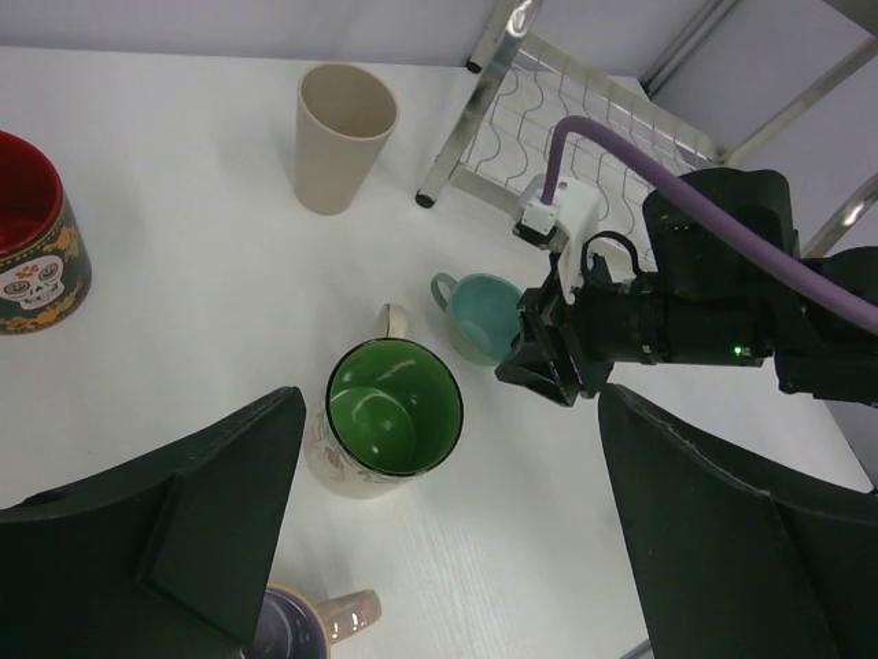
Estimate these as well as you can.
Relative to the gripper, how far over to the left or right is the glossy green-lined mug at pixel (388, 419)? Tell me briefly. 5.3 centimeters left or so.
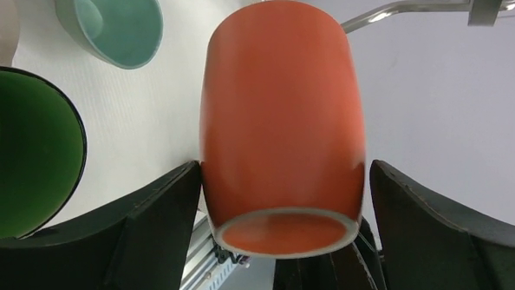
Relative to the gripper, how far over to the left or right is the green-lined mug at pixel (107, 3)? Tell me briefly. 17.3 centimeters left or so.
